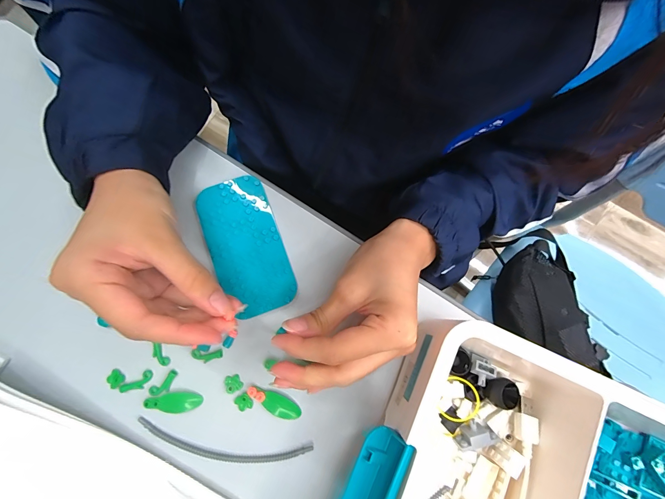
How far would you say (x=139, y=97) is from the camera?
21.5 cm

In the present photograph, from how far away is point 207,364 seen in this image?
25.8 cm

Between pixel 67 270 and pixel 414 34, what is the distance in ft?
0.774

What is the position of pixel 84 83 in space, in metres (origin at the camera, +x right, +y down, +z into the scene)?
(-0.182, -0.122, 0.222)

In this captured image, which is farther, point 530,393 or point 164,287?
point 530,393

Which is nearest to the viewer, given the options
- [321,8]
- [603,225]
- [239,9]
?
[321,8]

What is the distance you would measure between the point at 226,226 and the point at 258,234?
1.16 inches

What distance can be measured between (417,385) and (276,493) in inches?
5.89

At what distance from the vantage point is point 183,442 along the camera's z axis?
24.7 cm

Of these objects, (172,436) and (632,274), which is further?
(632,274)

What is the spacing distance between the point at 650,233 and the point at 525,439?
1.090m

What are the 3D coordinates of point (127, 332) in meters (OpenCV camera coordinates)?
(-0.110, 0.045, 0.163)

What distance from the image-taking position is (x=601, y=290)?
1.873ft

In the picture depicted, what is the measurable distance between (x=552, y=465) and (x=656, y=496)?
111 mm

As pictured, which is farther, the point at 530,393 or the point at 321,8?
the point at 530,393

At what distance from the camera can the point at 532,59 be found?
0.183 meters

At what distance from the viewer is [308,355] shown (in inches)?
7.41

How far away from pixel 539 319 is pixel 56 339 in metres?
0.756

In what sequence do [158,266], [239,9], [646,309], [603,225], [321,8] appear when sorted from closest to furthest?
[158,266] < [321,8] < [239,9] < [646,309] < [603,225]

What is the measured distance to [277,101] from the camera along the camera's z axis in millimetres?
282

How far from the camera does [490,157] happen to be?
290 mm

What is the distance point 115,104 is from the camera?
8.38 inches

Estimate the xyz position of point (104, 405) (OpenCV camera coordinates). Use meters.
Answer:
(-0.191, 0.131, 0.253)
